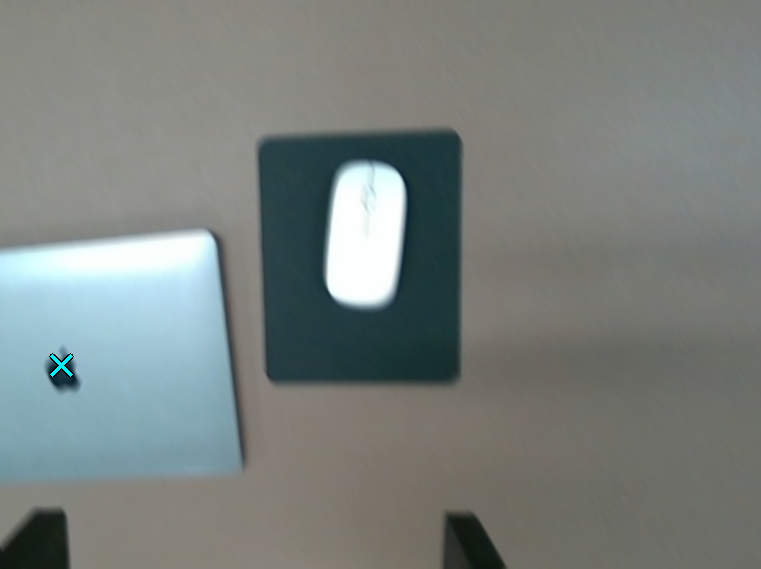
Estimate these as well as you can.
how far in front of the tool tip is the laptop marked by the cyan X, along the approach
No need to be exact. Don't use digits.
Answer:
three hundred ninety-eight millimetres
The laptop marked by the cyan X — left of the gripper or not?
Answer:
yes
